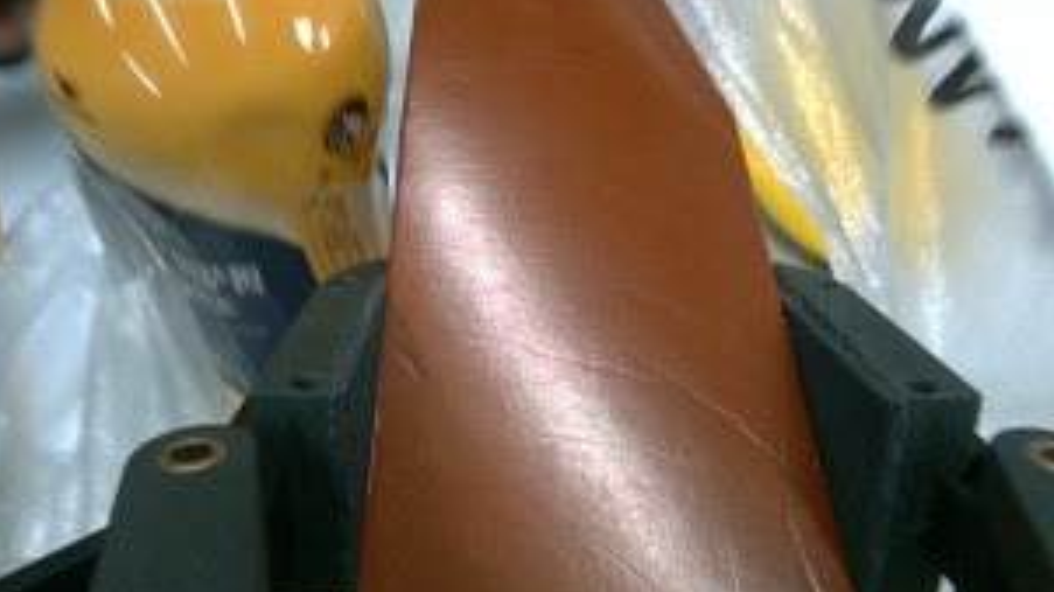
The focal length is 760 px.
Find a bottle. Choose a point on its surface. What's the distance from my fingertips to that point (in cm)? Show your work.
Where the fingertips would meet: pixel (570, 313), depth ~ 11.2 cm
Bottle: pixel (208, 43), depth ~ 11.5 cm
Forward = object depth - fingertip depth = 11.5 - 11.2 = 0.3 cm
Right of the fingertips ~ -5.5 cm
Down from the fingertips ~ -4.1 cm
Total distance = sqrt(forward**2 + right**2 + down**2) = sqrt(0.3**2 + (-5.5)**2 + (-4.1)**2) = 6.9 cm
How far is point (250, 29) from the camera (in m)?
0.117
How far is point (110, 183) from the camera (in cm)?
13.1
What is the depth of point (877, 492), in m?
0.072
